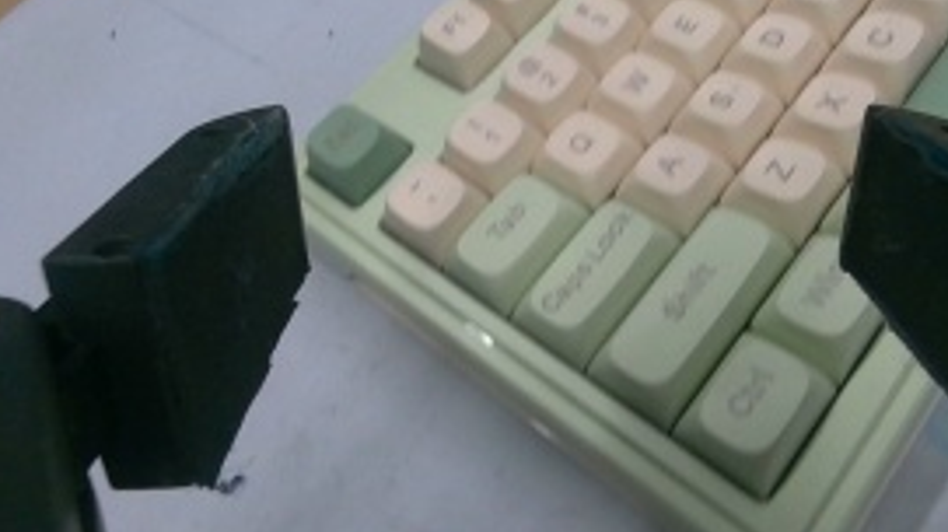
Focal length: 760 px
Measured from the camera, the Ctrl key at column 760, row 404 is 121 millimetres away.
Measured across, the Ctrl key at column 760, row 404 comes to 16 millimetres.
